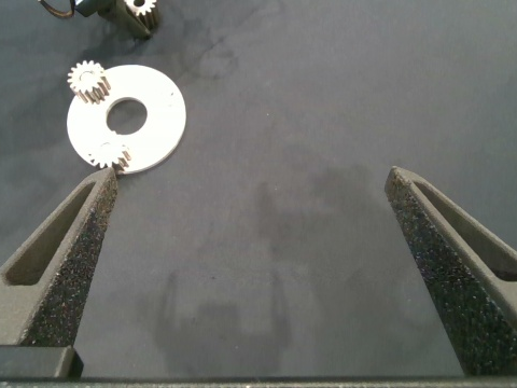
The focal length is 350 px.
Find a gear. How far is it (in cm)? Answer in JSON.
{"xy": [88, 82], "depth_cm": 39.1}
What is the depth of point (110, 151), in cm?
38.5
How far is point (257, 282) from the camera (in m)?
0.359
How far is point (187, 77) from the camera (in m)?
0.428
